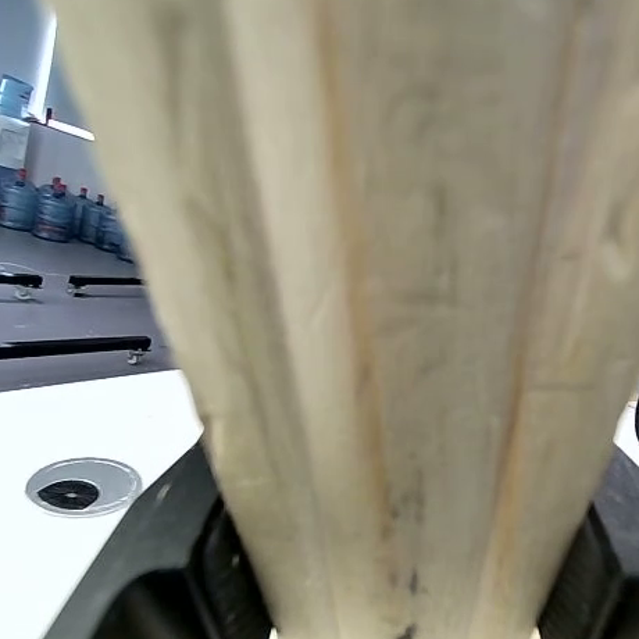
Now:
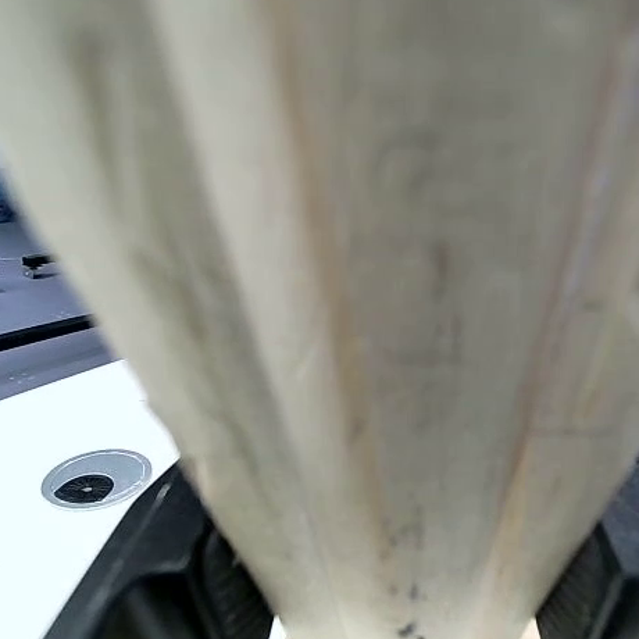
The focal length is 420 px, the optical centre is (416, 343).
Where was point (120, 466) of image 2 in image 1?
[108, 476]
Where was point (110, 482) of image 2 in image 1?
[96, 492]
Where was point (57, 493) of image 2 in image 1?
[40, 494]
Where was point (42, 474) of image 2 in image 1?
[30, 473]
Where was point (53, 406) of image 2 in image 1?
[60, 406]
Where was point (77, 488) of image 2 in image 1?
[60, 492]
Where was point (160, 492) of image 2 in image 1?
on the gripper
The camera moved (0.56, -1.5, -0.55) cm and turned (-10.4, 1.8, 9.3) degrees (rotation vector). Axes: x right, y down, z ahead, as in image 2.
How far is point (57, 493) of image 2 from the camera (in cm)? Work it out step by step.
In image 1: (40, 494)
Lens distortion: small
Without the rotation = (40, 494) rotated by (10.4, -1.8, -9.3) degrees = (62, 472)
Shift in y = 472 − 493 = -21 px
Pixels from centre = 472 − 343 = 129 px
Depth = (focal length × move down − pixels from centre × move ahead) / shift = (420 × (-1.5) − 129 × (-0.55)) / (-21) = (-630 − (-70.95)) / (-21) = -559.05 / (-21) = 26.6 cm
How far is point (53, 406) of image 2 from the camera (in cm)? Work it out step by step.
In image 1: (60, 406)
Lens distortion: small
Without the rotation = (60, 406) rotated by (10.4, -1.8, -9.3) degrees = (54, 388)
Shift in y = 388 − 406 = -18 px
Pixels from centre = 388 − 343 = 45 px
Depth = (focal length × move down − pixels from centre × move ahead) / shift = (420 × (-1.5) − 45 × (-0.55)) / (-18) = (-630 − (-24.75)) / (-18) = -605.25 / (-18) = 33.6 cm
